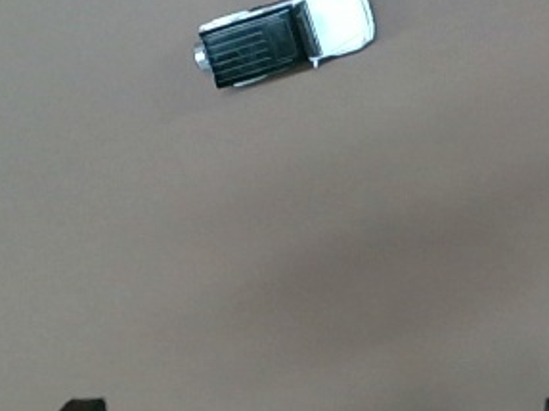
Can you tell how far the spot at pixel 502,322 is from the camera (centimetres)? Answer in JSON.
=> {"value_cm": 62}
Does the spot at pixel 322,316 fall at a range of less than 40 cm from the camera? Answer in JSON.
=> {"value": false}
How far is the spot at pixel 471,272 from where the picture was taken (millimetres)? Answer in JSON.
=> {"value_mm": 607}
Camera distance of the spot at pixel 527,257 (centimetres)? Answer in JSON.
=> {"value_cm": 60}
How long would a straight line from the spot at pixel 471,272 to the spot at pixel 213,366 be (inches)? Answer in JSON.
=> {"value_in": 9}
